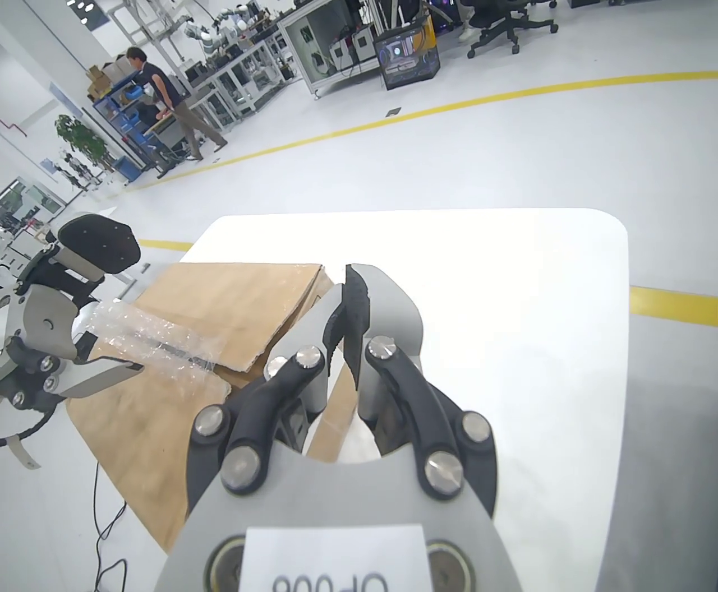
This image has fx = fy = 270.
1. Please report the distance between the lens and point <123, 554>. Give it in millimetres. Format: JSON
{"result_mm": 965}
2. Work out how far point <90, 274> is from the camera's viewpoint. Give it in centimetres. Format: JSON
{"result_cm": 20.9}
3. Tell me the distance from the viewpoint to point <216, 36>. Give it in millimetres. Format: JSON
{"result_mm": 3895}
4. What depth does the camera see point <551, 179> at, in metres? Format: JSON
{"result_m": 1.188}
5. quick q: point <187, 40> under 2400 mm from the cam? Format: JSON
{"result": false}
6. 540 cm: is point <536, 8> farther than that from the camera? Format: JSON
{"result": false}
